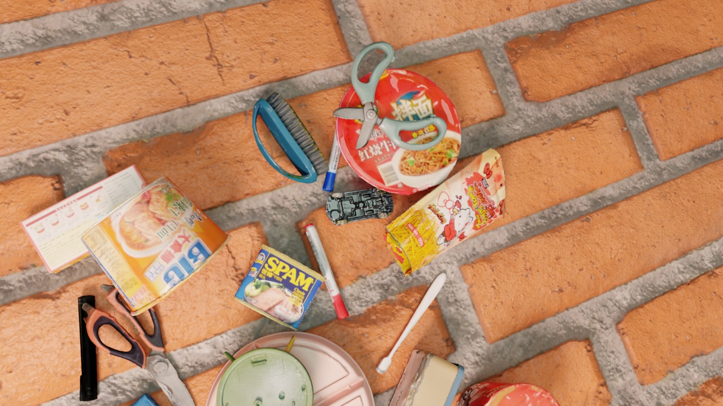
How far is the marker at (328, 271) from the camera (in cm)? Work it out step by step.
Edges: (308, 223), (343, 319)
Physical size parallel to the image plane ≈ 14.8 cm
Size in pixels = √((343 − 308)² + (319 − 223)²) = 102 px
Focal length ≈ 520 px
Depth = focal length × physical size / size in pixels = 520 × 14.8 / 102 = 75.5 cm
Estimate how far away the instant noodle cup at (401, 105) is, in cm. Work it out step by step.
Edges: (361, 178), (446, 95)
Physical size parallel to the image plane ≈ 18.1 cm
Size in pixels = √((446 − 361)² + (178 − 95)²) = 119 px
Depth = focal length × physical size / size in pixels = 520 × 18.1 / 119 = 79.1 cm
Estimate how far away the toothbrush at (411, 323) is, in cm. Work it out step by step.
Edges: (445, 273), (378, 373)
Physical size parallel to the image plane ≈ 17.9 cm
Size in pixels = √((445 − 378)² + (373 − 273)²) = 120 px
Depth = focal length × physical size / size in pixels = 520 × 17.9 / 120 = 77.6 cm
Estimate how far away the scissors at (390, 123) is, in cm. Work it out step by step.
Edges: (363, 48), (432, 147)
Physical size parallel to the image plane ≈ 17.6 cm
Size in pixels = √((432 − 363)² + (147 − 48)²) = 121 px
Depth = focal length × physical size / size in pixels = 520 × 17.6 / 121 = 75.6 cm
